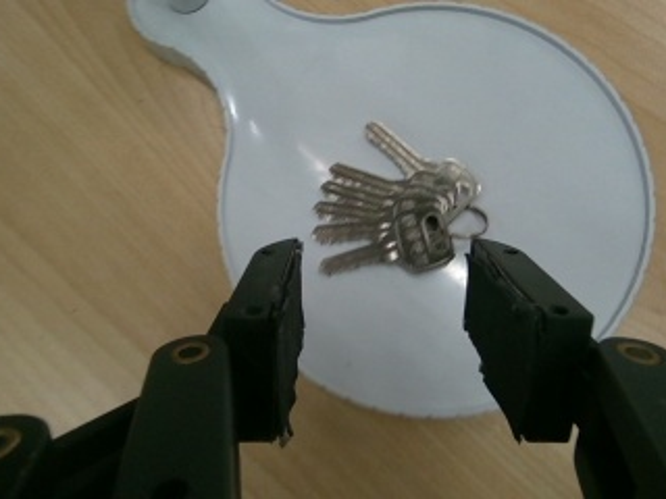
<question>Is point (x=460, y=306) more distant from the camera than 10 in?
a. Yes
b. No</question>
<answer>b</answer>
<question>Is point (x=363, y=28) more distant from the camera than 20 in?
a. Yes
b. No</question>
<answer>b</answer>
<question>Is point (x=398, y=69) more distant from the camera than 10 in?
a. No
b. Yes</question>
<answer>a</answer>
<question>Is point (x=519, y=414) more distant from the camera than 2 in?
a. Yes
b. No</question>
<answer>a</answer>
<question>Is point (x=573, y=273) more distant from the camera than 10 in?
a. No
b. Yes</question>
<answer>a</answer>
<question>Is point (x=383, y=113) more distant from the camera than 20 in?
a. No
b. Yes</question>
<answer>a</answer>
